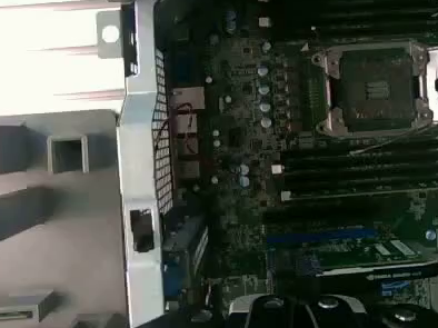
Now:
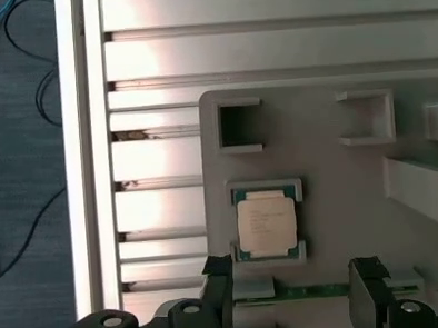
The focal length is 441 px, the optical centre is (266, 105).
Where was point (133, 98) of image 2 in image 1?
out of view
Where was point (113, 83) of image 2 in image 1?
out of view
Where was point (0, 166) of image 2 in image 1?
out of view
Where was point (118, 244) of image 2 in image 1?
out of view
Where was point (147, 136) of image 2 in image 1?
out of view
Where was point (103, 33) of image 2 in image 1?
out of view
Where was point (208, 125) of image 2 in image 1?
out of view
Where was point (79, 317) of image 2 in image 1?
out of view
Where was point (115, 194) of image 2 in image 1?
out of view
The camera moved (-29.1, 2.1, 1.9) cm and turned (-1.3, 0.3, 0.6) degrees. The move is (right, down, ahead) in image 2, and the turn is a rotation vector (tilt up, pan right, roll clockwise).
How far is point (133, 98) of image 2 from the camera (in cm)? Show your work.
Match in image 1: out of view, so can't triangulate
Depth ≈ 34.7 cm
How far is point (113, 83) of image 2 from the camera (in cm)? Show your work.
Match in image 1: out of view, so can't triangulate
Depth ≈ 34.9 cm
